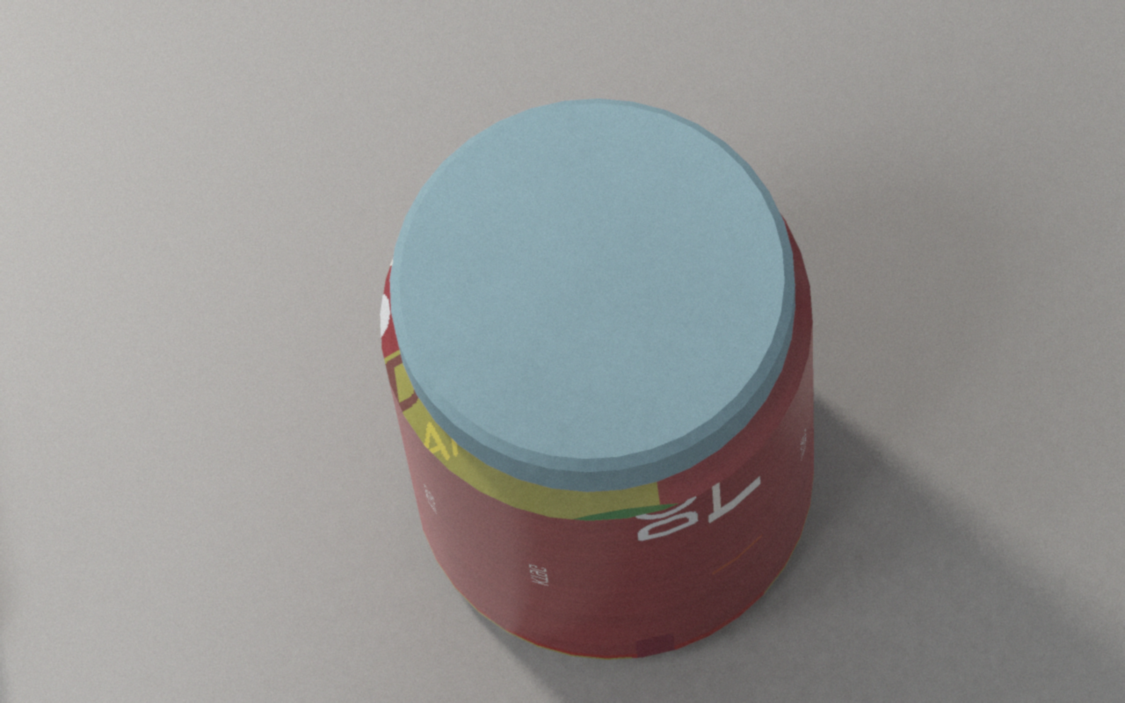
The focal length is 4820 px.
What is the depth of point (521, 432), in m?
0.935
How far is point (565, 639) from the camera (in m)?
1.020
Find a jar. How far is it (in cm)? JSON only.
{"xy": [603, 377], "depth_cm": 93.9}
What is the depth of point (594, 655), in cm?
102.7
